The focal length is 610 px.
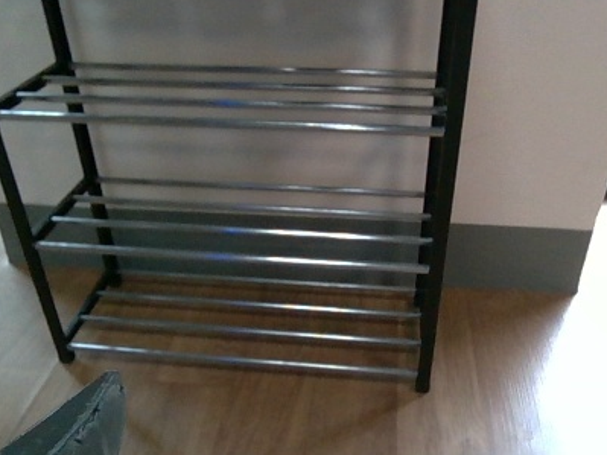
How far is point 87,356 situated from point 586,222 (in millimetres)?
767

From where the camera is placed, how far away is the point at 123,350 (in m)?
0.840

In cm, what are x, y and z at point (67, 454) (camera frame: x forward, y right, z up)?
(7.9, -3.1, -3.0)

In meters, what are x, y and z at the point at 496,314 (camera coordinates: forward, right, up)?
(0.920, 0.299, -0.134)

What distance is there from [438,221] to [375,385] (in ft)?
0.849

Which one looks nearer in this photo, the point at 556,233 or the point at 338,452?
the point at 338,452

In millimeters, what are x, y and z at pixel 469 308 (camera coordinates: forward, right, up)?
(933, 259, -126)

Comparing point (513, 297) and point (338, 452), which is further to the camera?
point (513, 297)

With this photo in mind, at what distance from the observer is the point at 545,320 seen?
0.901 m

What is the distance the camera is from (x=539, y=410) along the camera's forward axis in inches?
29.49

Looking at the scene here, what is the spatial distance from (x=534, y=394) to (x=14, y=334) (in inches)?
29.61

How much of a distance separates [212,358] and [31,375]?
0.822 feet

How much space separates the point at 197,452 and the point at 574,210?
2.108 feet

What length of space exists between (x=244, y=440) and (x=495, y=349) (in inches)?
14.85

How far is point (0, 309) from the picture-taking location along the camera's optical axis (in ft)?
3.182

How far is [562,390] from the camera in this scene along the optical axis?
776 mm

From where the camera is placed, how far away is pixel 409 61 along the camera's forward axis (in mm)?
802

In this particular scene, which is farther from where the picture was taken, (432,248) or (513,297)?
(513,297)

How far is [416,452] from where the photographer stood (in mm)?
701

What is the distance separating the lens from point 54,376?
2.736 ft

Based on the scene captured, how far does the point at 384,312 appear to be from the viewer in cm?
89.4
